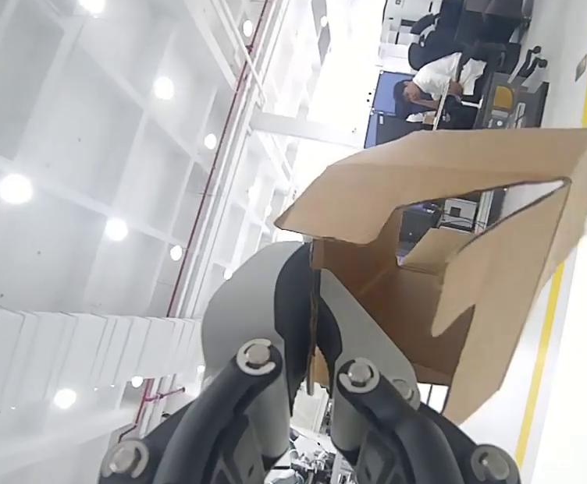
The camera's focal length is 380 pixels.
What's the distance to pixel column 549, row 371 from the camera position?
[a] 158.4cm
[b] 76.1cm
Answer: [a]
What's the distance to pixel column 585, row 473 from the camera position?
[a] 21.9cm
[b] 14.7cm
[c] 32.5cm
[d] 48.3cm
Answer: [c]
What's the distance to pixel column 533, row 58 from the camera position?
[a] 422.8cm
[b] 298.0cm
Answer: [b]
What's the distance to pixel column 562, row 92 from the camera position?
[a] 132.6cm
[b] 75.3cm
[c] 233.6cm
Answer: [c]
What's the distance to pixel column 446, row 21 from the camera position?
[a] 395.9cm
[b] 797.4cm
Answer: [a]
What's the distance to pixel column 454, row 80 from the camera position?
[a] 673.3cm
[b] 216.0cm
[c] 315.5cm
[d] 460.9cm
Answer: [c]
